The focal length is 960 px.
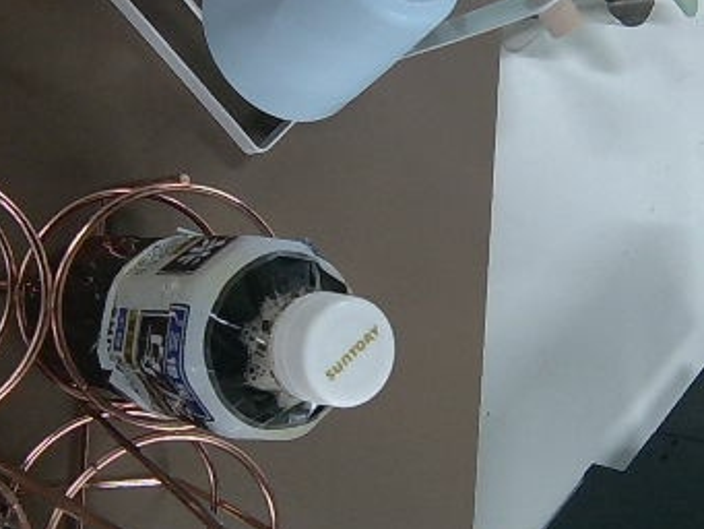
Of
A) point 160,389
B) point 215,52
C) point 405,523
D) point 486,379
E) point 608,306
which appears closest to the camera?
point 160,389

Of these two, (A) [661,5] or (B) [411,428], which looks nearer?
(B) [411,428]

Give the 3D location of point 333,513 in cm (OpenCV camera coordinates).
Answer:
(-1.0, 13.1, 50.6)

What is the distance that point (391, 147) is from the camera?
0.519 metres

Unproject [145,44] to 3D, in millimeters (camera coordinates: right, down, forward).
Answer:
(-95, -102, 452)

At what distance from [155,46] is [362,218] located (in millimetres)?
136

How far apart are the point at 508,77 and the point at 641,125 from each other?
13.7cm

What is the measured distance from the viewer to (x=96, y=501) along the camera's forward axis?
0.445 meters

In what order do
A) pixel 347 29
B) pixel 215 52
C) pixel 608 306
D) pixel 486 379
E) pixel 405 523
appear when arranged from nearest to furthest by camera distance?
pixel 347 29
pixel 215 52
pixel 405 523
pixel 486 379
pixel 608 306

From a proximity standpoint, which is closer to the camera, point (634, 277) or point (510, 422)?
point (510, 422)

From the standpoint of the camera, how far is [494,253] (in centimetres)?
68.1

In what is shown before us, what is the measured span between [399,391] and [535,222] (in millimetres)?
230

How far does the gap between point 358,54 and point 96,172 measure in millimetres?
153

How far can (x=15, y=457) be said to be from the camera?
427 millimetres

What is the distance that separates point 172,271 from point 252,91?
9.4 cm

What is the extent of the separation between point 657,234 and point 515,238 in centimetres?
14.7

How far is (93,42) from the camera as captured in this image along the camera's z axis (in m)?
0.440

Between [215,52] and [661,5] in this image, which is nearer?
[215,52]

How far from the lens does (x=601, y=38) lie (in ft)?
2.380

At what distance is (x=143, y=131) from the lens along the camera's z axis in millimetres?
452

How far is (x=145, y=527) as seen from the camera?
457mm

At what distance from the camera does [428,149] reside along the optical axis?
53.0 centimetres

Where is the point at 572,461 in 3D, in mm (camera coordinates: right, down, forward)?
(167, 149, 716)
